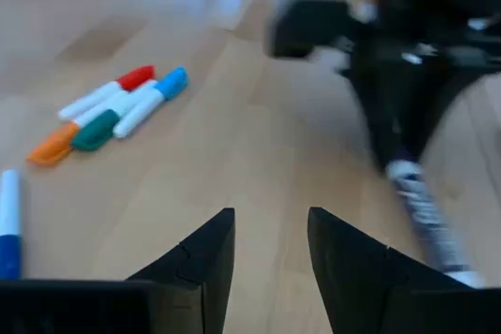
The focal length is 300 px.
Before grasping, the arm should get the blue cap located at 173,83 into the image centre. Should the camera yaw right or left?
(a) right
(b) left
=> b
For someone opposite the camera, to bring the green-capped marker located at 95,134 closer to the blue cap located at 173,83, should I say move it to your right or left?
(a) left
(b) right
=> a
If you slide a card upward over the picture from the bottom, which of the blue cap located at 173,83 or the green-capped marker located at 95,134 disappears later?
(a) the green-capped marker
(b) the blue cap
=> b
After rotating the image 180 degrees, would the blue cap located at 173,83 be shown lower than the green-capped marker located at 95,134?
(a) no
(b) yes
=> b
